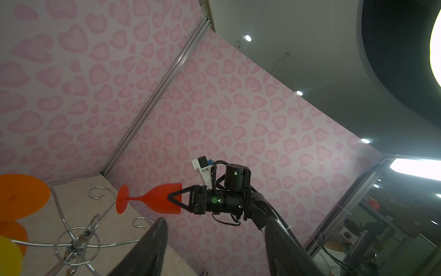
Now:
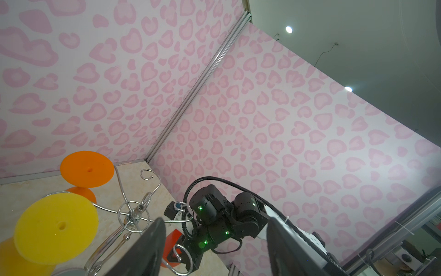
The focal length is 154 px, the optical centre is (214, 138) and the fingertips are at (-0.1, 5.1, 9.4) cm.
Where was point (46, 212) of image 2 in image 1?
out of view
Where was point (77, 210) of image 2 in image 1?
out of view
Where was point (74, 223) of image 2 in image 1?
out of view
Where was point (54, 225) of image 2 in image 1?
out of view
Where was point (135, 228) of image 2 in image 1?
[80, 260]
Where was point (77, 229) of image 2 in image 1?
out of view
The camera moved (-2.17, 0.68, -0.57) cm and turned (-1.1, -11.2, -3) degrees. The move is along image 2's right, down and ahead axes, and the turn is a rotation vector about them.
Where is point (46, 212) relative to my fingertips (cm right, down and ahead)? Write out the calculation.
Match in image 1: out of view, so can't triangulate
Depth ≈ 18.0 cm
Right of the camera ≈ -19.6 cm
Down from the camera ≈ 8.1 cm
Offset = (right, down, depth) - fingertips = (-19.6, 8.1, 18.0) - (-0.1, 5.1, 9.4) = (-19.5, 3.0, 8.6) cm
Would the fingertips close on that exact spot? no
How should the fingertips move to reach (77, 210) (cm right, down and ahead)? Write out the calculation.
Match in image 1: out of view, so can't triangulate
Depth ≈ 20.3 cm
Right of the camera ≈ -18.0 cm
Down from the camera ≈ 8.9 cm
Offset = (right, down, depth) - fingertips = (-18.0, 8.9, 20.3) - (-0.1, 5.1, 9.4) = (-17.9, 3.8, 10.9) cm
Would the fingertips close on that exact spot? no
